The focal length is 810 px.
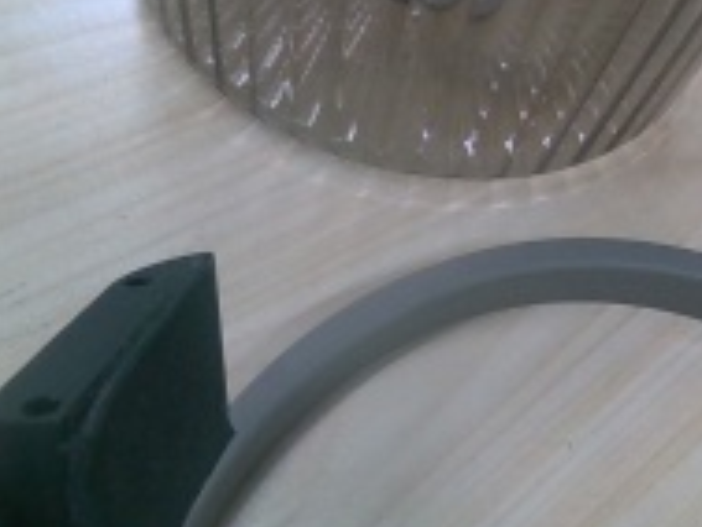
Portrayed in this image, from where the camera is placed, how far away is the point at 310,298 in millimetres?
183

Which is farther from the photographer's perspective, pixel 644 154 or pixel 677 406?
pixel 644 154

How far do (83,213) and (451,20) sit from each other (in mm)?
92

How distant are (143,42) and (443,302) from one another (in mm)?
106

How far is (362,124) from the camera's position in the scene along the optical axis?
18.7 centimetres

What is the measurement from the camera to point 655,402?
0.587 feet

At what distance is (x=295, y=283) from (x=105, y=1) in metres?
0.099

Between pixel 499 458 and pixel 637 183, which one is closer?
pixel 499 458

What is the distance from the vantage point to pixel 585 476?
0.552ft

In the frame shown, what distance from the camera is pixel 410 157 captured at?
195mm

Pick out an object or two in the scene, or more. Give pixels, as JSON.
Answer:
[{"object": "flat grey ring", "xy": [514, 283]}]

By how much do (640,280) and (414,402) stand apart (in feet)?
0.207

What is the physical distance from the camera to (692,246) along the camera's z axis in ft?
0.669

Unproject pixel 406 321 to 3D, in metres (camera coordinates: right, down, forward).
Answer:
(0.013, 0.013, 0.178)

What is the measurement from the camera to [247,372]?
0.172m

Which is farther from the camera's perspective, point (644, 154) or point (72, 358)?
point (644, 154)

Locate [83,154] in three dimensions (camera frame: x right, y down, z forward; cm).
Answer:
(-6.2, -2.6, 19.6)

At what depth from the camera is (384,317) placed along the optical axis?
0.175 meters
